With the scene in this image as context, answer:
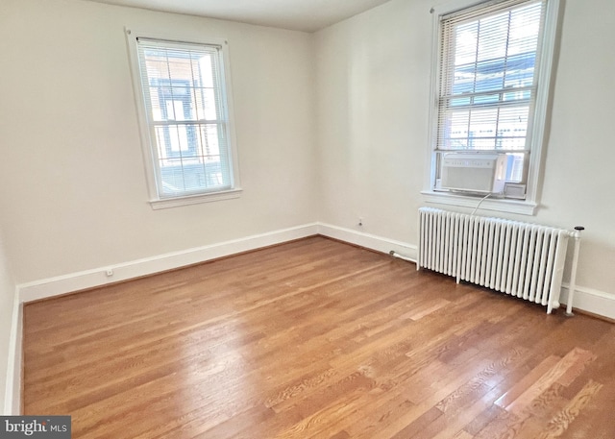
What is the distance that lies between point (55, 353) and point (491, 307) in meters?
3.21

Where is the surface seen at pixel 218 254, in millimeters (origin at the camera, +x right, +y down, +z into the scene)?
(-1062, 413, 4234)

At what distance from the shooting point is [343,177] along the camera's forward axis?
14.9 ft

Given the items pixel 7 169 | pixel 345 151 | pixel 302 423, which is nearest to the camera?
pixel 302 423

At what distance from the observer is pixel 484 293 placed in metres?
3.07

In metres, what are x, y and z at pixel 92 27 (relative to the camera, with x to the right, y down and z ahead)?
(-1.92, -1.72, 3.16)

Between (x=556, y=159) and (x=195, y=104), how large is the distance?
11.1 feet

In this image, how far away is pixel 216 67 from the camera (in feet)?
12.7

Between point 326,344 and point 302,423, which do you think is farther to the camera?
point 326,344

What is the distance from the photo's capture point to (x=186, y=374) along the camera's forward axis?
2145 mm

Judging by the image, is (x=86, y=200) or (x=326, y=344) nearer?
(x=326, y=344)

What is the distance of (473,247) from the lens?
3.12 metres

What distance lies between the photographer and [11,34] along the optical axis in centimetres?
286

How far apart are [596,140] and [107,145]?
4035mm

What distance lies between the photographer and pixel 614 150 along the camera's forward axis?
2400 millimetres

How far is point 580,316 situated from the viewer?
2.64m

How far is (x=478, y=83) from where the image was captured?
120 inches

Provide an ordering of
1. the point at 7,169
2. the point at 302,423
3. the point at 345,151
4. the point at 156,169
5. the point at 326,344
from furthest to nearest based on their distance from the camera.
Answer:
the point at 345,151, the point at 156,169, the point at 7,169, the point at 326,344, the point at 302,423

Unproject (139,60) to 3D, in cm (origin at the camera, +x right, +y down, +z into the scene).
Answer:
(-162, -153, 342)

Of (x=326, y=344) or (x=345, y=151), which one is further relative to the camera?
(x=345, y=151)

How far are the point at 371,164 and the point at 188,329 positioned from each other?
8.60 ft

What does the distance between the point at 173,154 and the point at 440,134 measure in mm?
2724

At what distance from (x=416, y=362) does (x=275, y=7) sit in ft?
11.2
